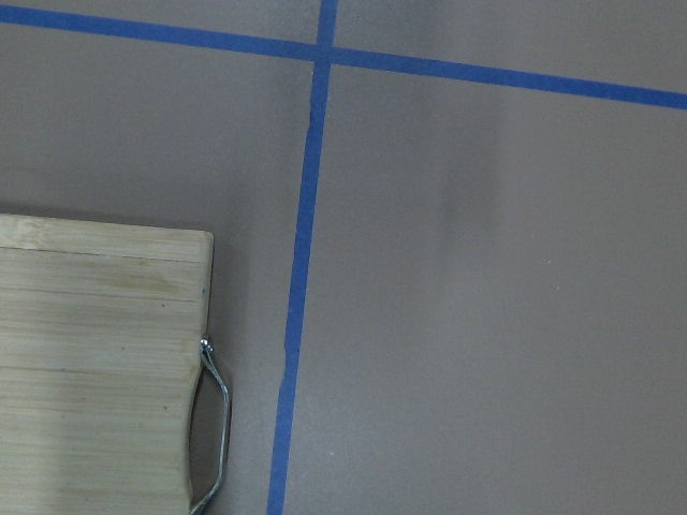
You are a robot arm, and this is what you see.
Operator: Give me the depth of the spot at pixel <500, 20>.
[1] 0.677 m
[2] 0.312 m
Robot: 2
Operator: What is the depth value of the spot at pixel <366, 168>?
[1] 0.309 m
[2] 0.140 m
Robot: 1
Operator: Depth to the spot at pixel <340, 196>, please.
[1] 0.308 m
[2] 0.169 m
Robot: 1
Operator: I want to know how far the spot at pixel <378, 252> is from the camera.
[1] 0.311 m
[2] 0.468 m
Robot: 1
Operator: Give the depth of the spot at pixel <655, 211> relative to the camera.
[1] 0.322 m
[2] 0.541 m
Robot: 1
Operator: Is the spot at pixel <223, 23> less than 0.64 m away from where the picture was taken?
[1] No
[2] Yes
Robot: 2
Operator: Give the depth of the spot at pixel <281, 367> relative to the camera.
[1] 0.308 m
[2] 0.204 m
Robot: 1
Operator: Length of the straight line joining the spot at pixel <223, 23> and the spot at pixel <655, 211>?
[1] 0.070 m
[2] 0.184 m
[3] 0.298 m
[4] 0.113 m
Robot: 3
